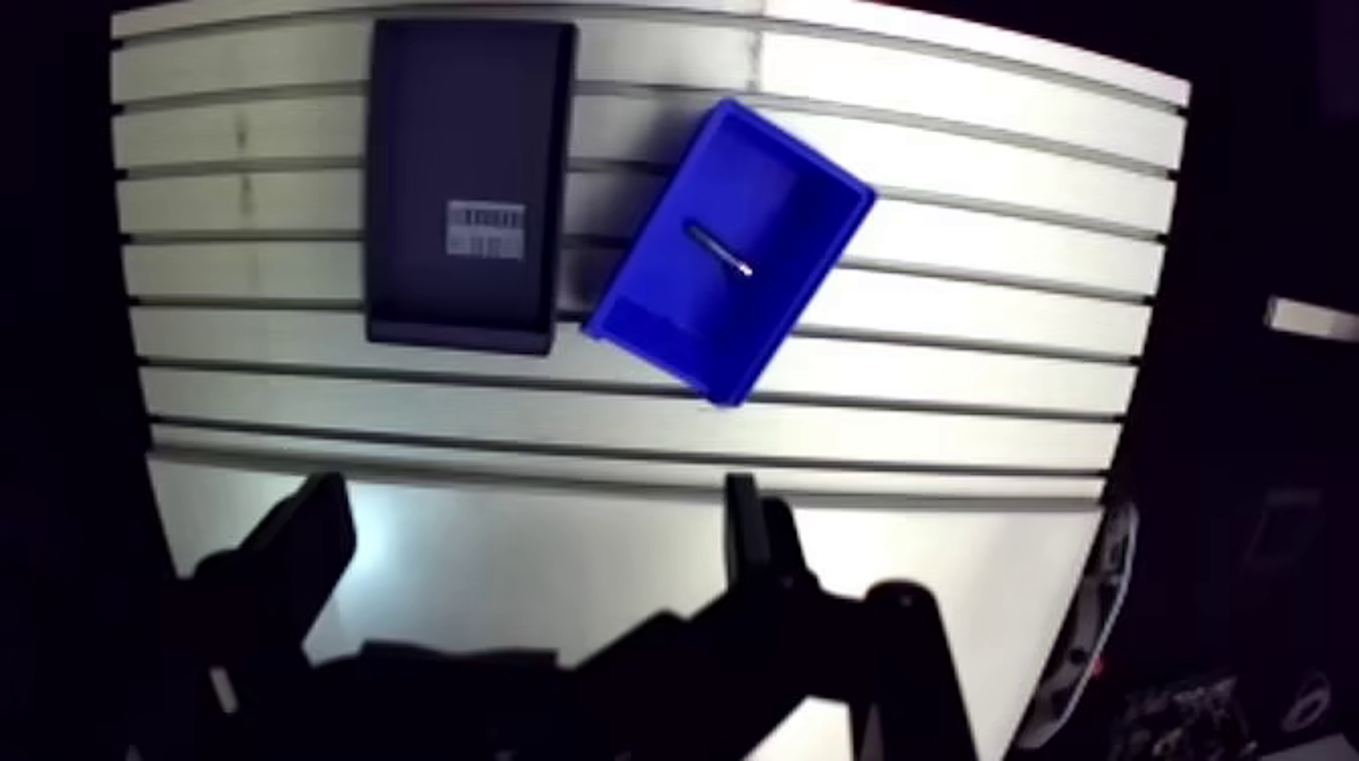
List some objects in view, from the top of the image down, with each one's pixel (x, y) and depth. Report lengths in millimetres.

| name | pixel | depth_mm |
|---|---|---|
| black plastic tray | [468, 122] | 452 |
| blue plastic bin | [751, 221] | 488 |

